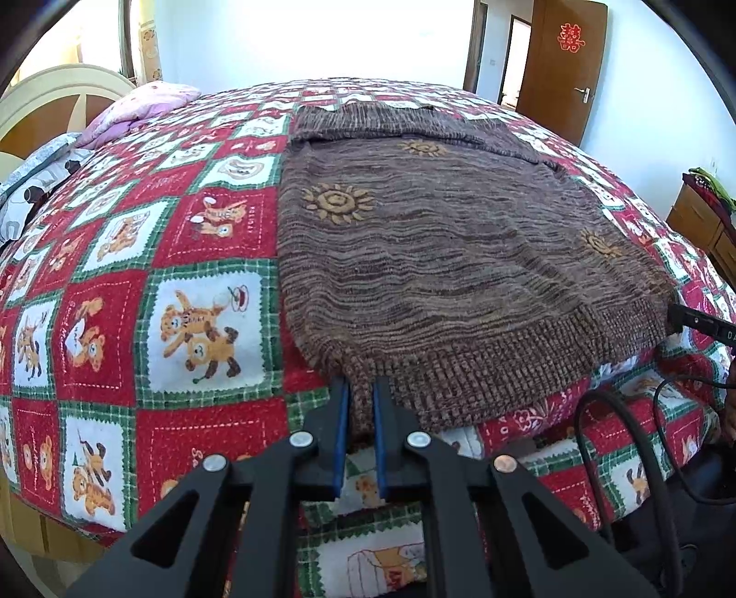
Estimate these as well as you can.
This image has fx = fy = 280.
How far away from the viewer does the surface at (316, 503) sit?
Answer:
It's about 0.087 metres away.
Is the surface at (465, 394) nearer the camera than the surface at (474, 184), or is it the reverse?
Answer:
I'd say the surface at (465, 394).
Let me know the depth of the surface at (298, 173).
Answer:
It's about 0.201 metres away.
Measure how far the surface at (361, 455) and the surface at (537, 245) are from each other.
Answer:
Best guess: 0.185 metres.
Please determine how far apart the surface at (298, 173) and the surface at (315, 182) are.
Answer:
Looks like 0.018 metres.
